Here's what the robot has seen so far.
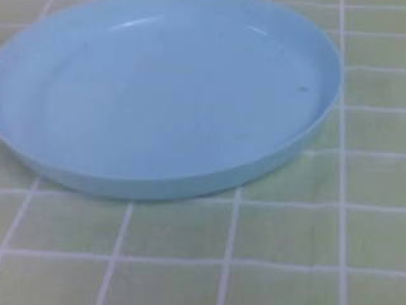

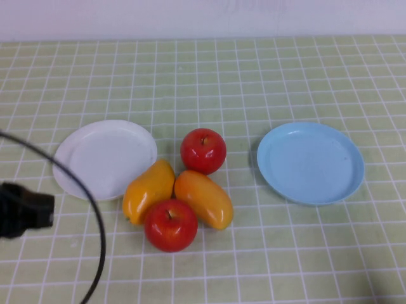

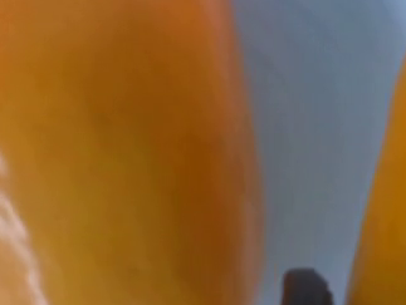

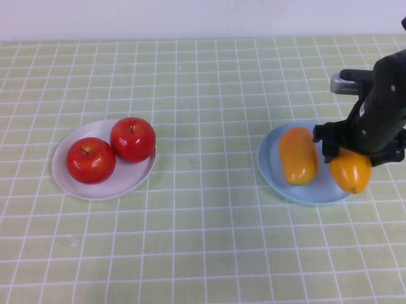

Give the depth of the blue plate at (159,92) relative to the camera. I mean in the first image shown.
~17.1 inches

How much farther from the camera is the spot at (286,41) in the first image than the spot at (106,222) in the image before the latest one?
12.8 inches

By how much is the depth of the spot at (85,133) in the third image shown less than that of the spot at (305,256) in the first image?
7.3 inches

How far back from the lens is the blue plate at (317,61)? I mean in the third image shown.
~7.7 inches

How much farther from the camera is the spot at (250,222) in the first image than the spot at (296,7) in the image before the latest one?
5.9 inches

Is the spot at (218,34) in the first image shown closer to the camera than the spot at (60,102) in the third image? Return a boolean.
false

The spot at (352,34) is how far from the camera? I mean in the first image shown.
~19.1 inches

